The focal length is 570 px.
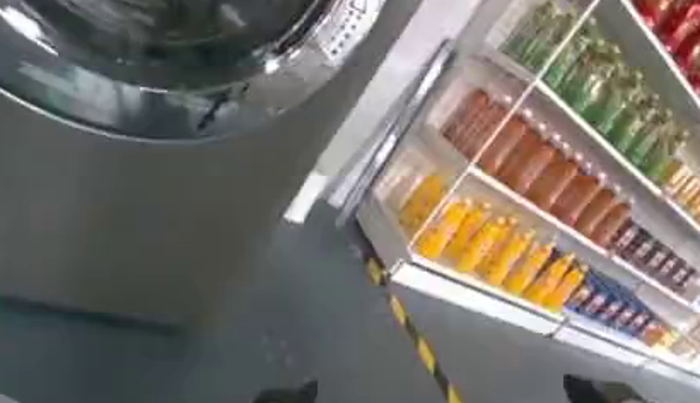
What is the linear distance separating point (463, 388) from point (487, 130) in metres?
0.72

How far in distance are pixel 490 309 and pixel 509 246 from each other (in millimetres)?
349

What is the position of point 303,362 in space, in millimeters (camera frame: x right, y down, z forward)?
(-92, 322, 1123)

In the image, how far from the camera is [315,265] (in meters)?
1.57

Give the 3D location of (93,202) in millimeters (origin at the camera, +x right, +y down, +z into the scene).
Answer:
(-335, 4, 792)

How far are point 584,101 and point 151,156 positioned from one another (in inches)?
51.32

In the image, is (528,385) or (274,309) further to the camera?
(528,385)

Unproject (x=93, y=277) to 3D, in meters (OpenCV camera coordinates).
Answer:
(-0.365, 0.111, 0.850)

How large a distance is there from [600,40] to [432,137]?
548 mm

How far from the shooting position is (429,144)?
5.750 feet

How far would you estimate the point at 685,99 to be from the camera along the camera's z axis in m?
1.70

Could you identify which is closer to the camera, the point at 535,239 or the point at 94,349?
the point at 94,349

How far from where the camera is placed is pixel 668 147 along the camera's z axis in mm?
1845

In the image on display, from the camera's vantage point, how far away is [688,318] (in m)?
3.05

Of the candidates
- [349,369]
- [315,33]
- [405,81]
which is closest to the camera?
[315,33]

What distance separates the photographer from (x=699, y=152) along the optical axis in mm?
2157

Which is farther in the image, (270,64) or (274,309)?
(274,309)

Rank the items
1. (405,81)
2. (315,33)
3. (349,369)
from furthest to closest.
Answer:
1. (405,81)
2. (349,369)
3. (315,33)

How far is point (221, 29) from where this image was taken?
753mm

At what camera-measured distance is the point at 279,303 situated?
1.27 metres

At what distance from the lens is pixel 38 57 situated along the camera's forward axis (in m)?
0.67

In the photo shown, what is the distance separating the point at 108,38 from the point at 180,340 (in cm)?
49.8

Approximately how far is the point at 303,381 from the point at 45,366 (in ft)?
1.46
